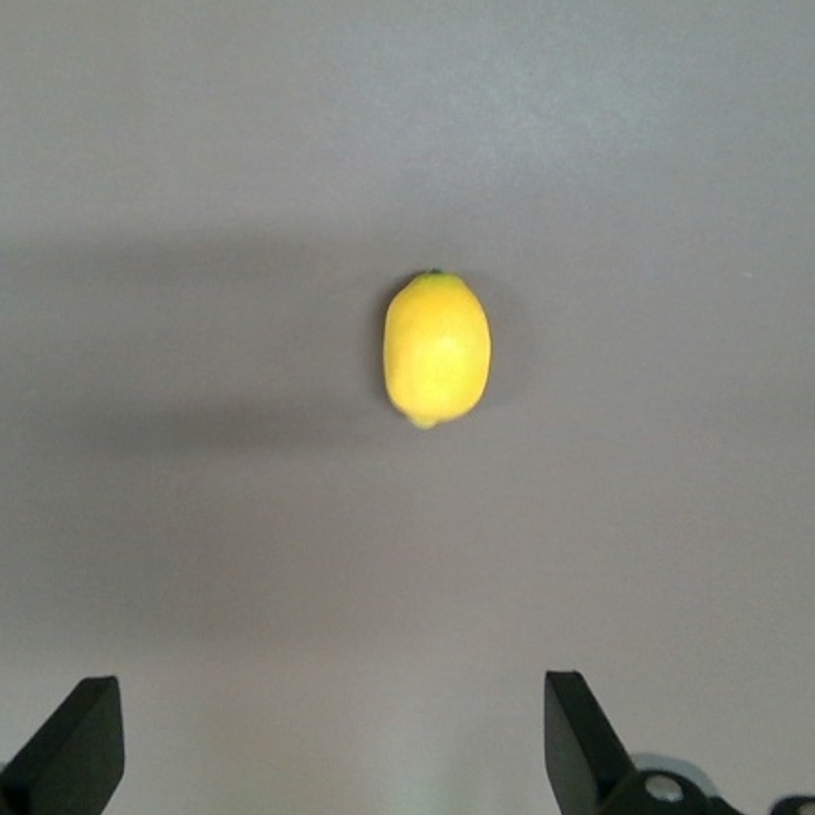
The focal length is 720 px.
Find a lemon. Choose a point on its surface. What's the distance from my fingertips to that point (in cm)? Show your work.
Where the fingertips would meet: pixel (333, 686), depth ≈ 16.4 cm
Lemon: pixel (436, 321), depth ≈ 39.0 cm
Ahead = object depth - fingertip depth = 39.0 - 16.4 = 22.6 cm
Right of the fingertips ≈ 4.1 cm
Down from the fingertips ≈ -11.6 cm
Total distance = √(ahead² + right² + down²) = √(22.6² + 4.1² + (-11.6)²) = 25.7 cm
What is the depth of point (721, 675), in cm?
52.7
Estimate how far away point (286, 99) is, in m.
0.396
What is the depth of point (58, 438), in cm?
46.2
